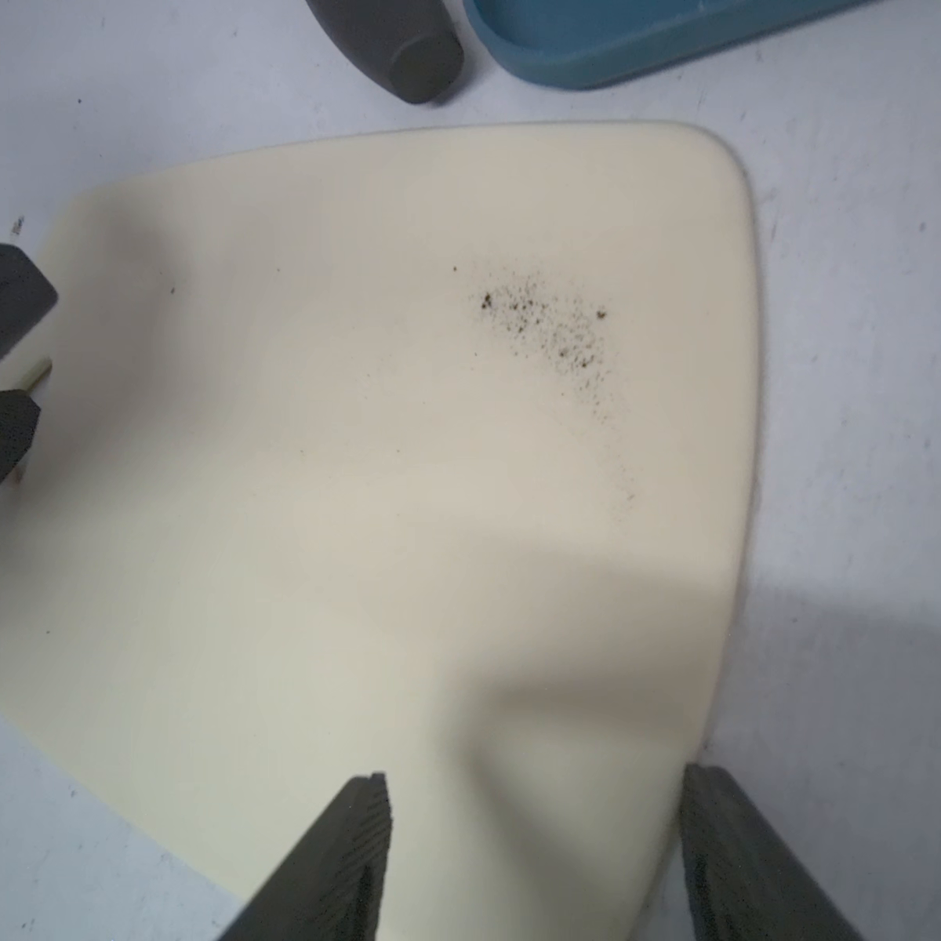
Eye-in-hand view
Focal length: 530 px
Operator: The gripper must shift which way to line up with the smooth cream cutting board at x=365, y=534, left or right?
Robot: left
Operator: The gripper must shift which way to line up with the blue tray at x=569, y=44, left or right?
Robot: right
Operator: Robot, how far forward along the gripper's pointing direction is the smooth cream cutting board at x=365, y=534 from your fingertips (inches)?
Robot: 2.0
Operator: From the gripper's perspective, how far above or below its aim is the smooth cream cutting board at x=365, y=534 (inches)?
Robot: up by 0.7
